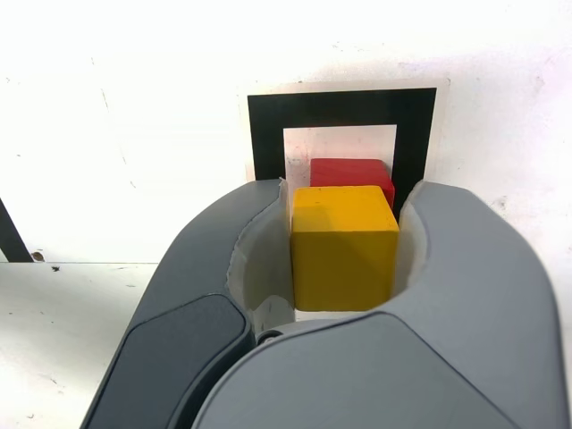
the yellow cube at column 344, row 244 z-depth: 13 centimetres
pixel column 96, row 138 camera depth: 20 centimetres
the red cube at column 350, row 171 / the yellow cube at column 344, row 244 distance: 7 centimetres
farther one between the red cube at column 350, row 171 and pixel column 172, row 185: pixel column 172, row 185
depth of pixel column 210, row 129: 19 centimetres
